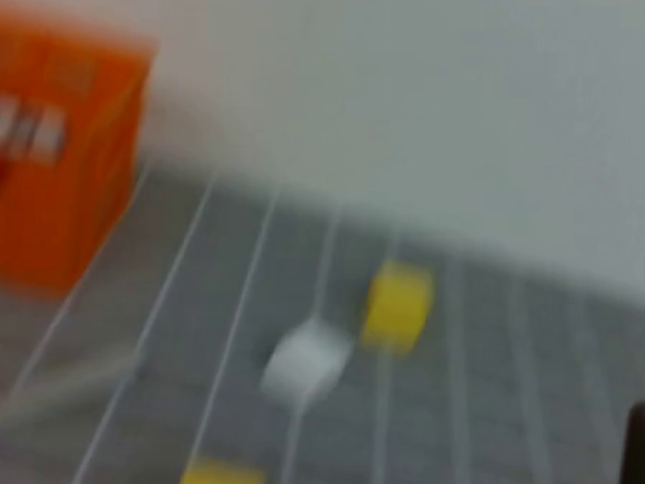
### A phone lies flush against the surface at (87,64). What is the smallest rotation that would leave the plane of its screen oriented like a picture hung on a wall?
~1 deg.

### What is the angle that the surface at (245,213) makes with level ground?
~0 deg.

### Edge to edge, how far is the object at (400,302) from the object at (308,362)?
~1.5 centimeters.

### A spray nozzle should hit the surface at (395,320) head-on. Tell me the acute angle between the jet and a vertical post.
~90 deg.

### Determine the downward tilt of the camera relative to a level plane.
~34 deg.

